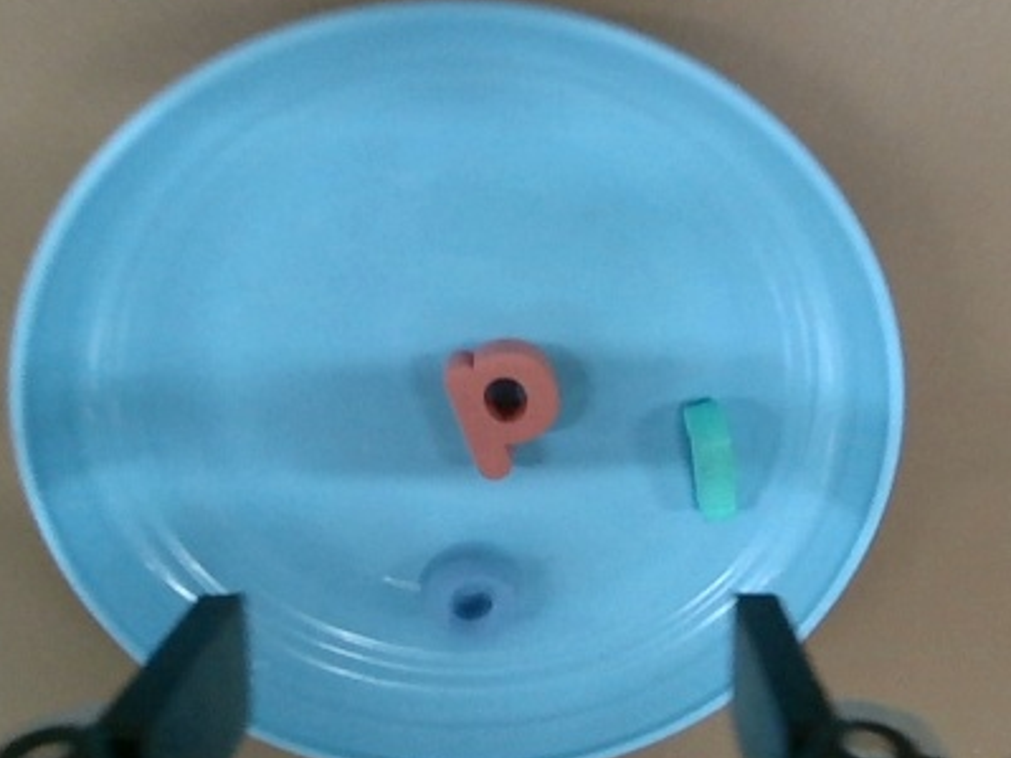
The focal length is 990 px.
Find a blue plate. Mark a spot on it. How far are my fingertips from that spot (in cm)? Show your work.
Where the fingertips would meet: at (491, 628), depth: about 16.4 cm
Blue plate: at (383, 188), depth: about 22.2 cm
Forward = object depth - fingertip depth = 22.2 - 16.4 = 5.8 cm
Right of the fingertips: about -2.8 cm
Down from the fingertips: about -7.8 cm
Total distance = sqrt(forward^2 + right^2 + down^2) = sqrt(5.8^2 + (-2.8)^2 + (-7.8)^2) = 10.1 cm
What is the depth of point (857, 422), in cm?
23.3
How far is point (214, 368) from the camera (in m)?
0.234
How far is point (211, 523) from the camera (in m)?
0.245
